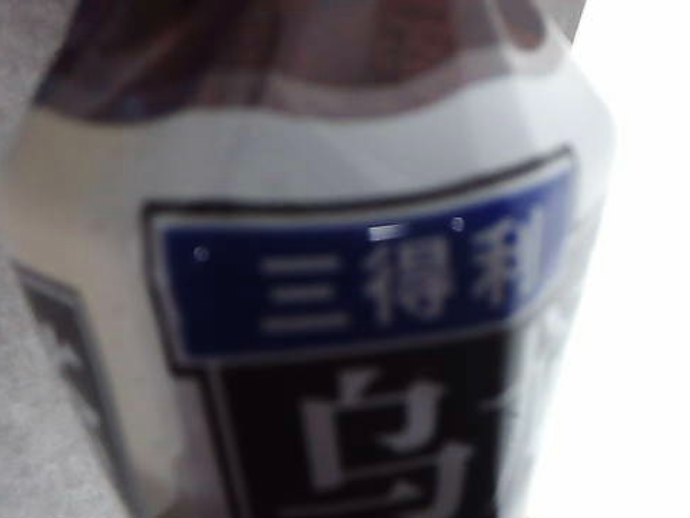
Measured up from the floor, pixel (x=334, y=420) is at 189 mm.
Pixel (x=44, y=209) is 128 mm above the floor.
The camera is 207 mm above the floor.
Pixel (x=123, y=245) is 150 mm above the floor.
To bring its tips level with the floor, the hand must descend 171 mm.
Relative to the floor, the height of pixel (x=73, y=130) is 122 mm.
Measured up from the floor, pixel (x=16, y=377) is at 0 mm.
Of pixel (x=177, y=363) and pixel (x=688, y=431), pixel (x=177, y=363) is lower.
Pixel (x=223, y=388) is 180 mm above the floor.
